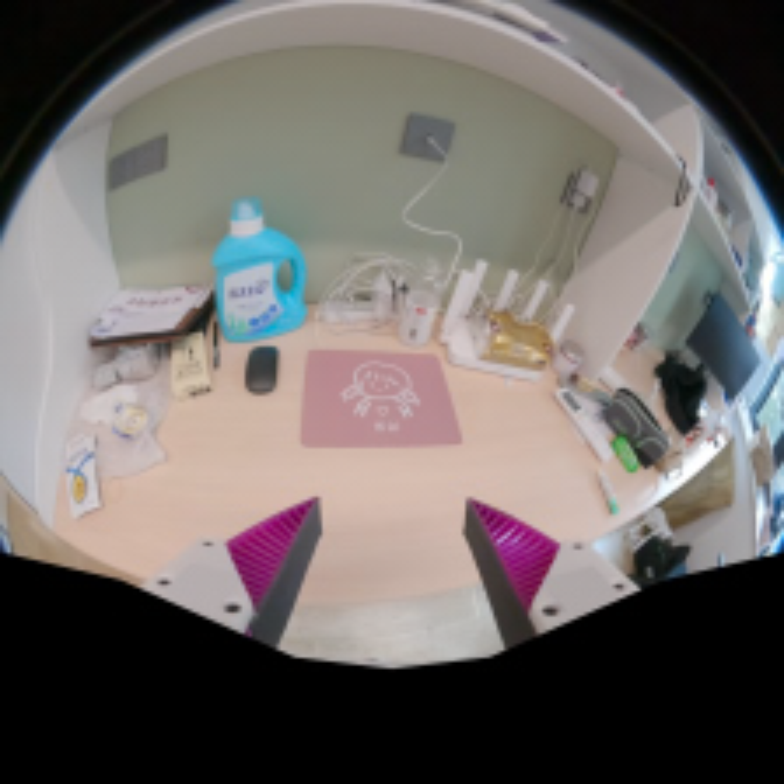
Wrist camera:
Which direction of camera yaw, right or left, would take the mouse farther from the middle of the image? right
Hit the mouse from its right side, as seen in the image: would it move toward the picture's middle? no
